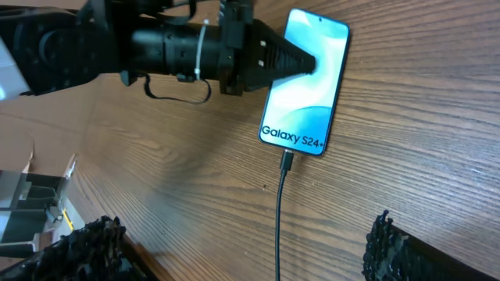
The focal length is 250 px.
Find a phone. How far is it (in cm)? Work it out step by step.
Pixel: (298, 116)
Edges: (289, 148), (324, 17)
Size in pixels = √((324 − 289)² + (148 − 17)²) = 136 px
Physical size ≈ 15.7 cm
Depth = focal length × physical size ÷ size in pixels = 250 × 15.7 ÷ 136 = 28.9 cm
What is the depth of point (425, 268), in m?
0.066
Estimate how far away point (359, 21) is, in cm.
29.7
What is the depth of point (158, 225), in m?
0.459
